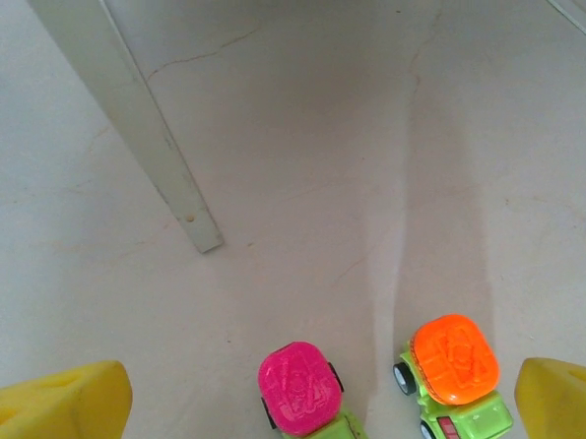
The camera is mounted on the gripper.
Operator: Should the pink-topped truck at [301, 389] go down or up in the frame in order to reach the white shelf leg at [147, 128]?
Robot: up
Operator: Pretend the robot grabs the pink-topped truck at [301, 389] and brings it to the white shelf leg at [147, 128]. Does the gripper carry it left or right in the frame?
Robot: left
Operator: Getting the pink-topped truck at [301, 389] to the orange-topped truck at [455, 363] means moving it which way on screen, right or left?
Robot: right
